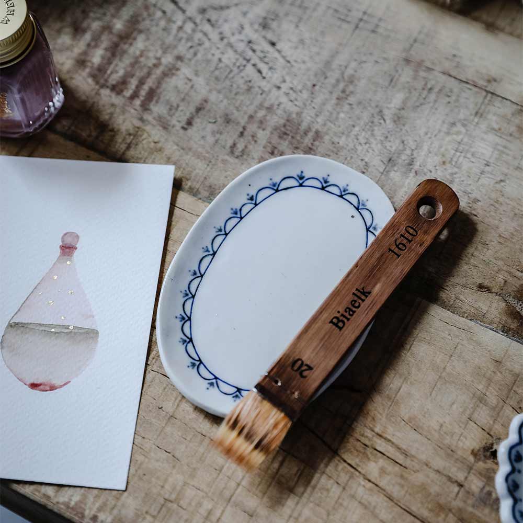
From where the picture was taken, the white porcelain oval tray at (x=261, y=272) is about 0.409 m away.
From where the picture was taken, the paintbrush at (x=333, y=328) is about 0.383 m away.
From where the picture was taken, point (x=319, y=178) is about 0.424 m away.
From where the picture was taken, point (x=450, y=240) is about 0.419 m away.
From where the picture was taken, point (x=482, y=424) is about 0.387 m away.
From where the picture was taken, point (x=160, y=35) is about 0.468 m away.
